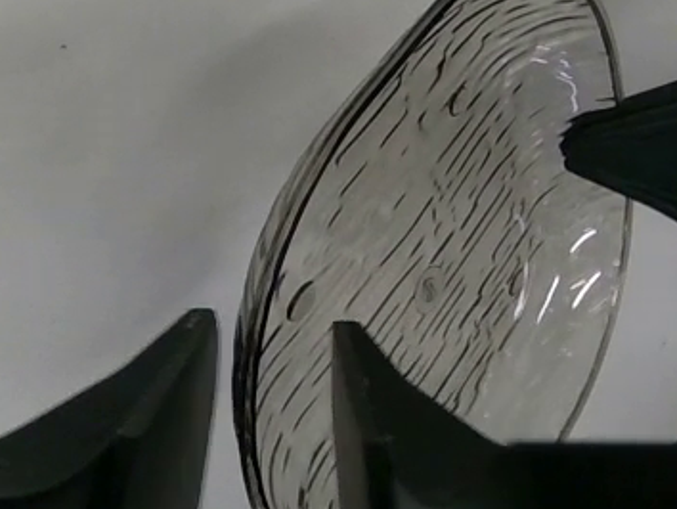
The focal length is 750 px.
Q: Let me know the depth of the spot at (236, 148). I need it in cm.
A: 29.7
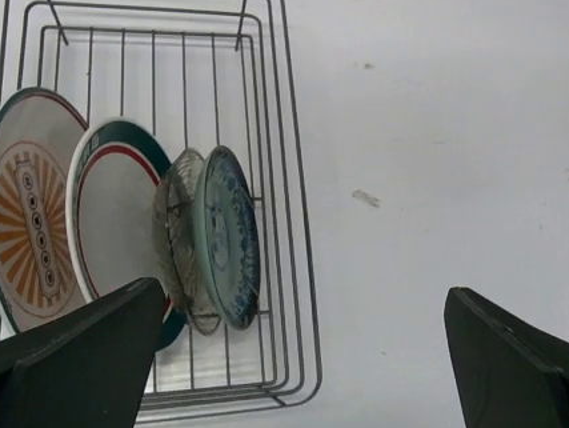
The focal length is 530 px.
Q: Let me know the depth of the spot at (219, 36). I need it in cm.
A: 59.2
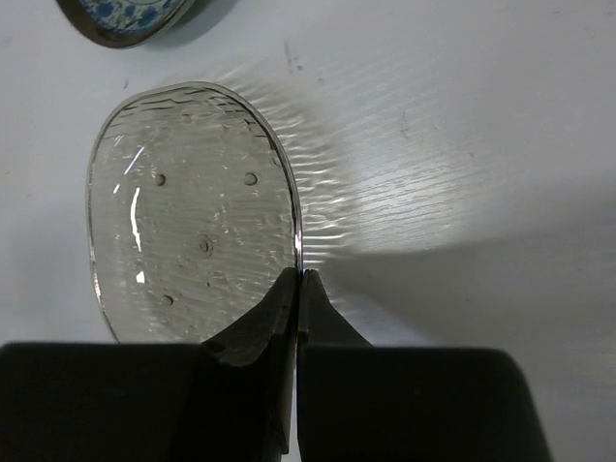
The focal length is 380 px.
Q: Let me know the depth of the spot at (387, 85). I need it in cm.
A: 12.9
